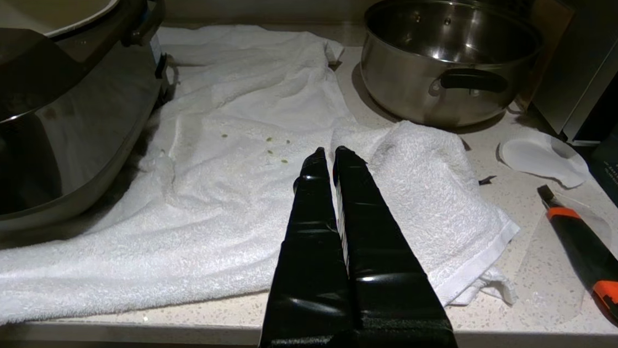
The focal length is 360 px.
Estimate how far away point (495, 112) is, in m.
0.497
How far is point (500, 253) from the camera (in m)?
0.344
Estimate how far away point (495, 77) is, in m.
0.418
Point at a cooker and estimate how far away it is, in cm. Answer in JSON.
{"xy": [36, 119], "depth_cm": 27.3}
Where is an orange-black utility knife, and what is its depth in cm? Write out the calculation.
Position in the image: (596, 262)
Opposite edges: (578, 278), (610, 250)
Size in the image = √((610 - 578)² + (278 - 250)²) = 43 px
Actual size ≈ 4.3 cm
Distance = focal length · actual size / size in the image = 360 · 4.3 / 43 = 36.0 cm
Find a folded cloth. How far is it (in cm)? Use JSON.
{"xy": [438, 196], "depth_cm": 34.7}
